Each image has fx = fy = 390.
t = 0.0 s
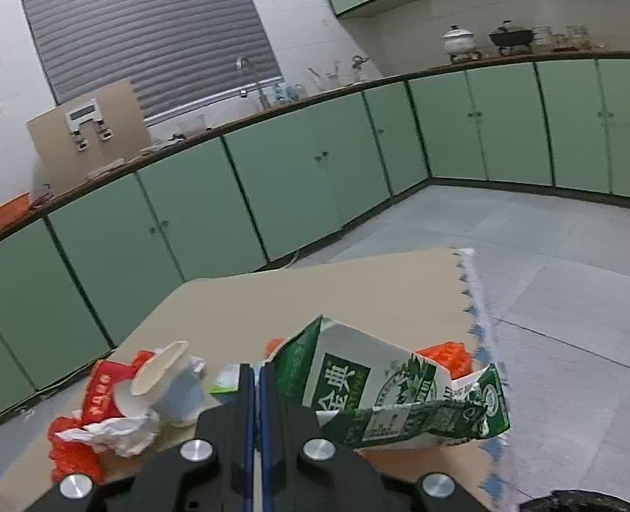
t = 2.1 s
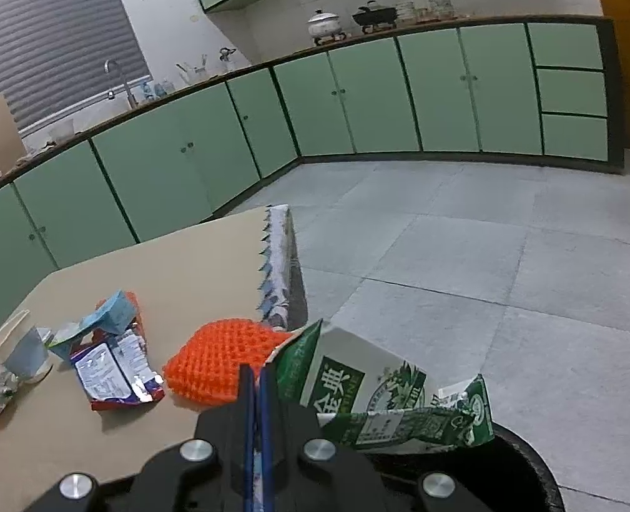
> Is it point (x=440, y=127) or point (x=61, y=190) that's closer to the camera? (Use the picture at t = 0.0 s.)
Point (x=61, y=190) is closer.
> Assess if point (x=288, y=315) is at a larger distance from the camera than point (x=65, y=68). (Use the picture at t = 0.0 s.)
no
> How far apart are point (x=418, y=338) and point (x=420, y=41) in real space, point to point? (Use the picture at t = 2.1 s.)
Around 1.55 metres.
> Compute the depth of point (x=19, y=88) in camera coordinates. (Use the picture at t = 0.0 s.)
1.45 metres, roughly.
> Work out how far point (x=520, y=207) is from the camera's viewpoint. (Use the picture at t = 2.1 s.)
Estimated at 1.43 metres.
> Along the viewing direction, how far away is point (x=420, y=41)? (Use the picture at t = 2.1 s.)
It's about 1.73 metres away.
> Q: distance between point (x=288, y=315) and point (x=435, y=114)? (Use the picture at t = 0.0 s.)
Roughly 2.14 metres in a straight line.
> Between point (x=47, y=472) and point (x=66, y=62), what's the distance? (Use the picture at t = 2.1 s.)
My estimate is 2.38 metres.
